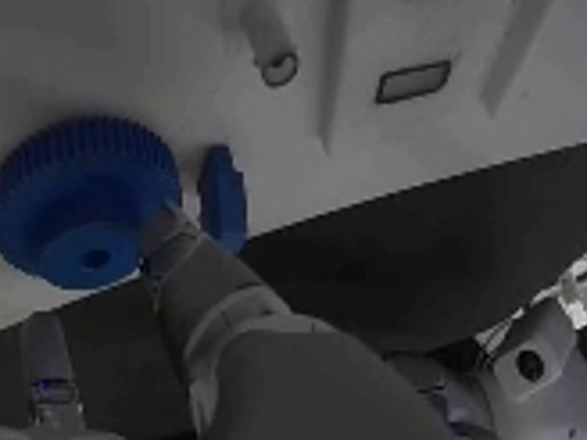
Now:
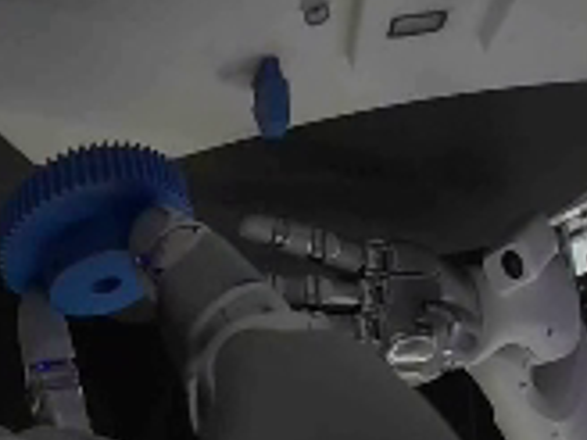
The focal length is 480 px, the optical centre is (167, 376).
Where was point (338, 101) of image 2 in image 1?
[308, 199]
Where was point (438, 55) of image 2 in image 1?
[436, 124]
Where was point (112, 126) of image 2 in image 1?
hidden
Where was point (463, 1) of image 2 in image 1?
[473, 44]
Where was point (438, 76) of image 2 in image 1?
[432, 154]
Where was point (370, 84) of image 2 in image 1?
[349, 171]
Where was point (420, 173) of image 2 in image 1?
[404, 272]
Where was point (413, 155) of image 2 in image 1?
[397, 253]
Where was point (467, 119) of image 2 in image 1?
[460, 204]
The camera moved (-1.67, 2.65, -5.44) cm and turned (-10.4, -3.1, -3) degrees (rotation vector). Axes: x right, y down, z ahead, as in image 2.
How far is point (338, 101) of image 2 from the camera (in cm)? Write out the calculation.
In image 1: (308, 199)
Lens distortion: too large to triangulate
Estimated depth ≈ 22.6 cm
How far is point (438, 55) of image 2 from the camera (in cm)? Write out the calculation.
In image 1: (436, 124)
Lens distortion: too large to triangulate
Estimated depth ≈ 18.2 cm
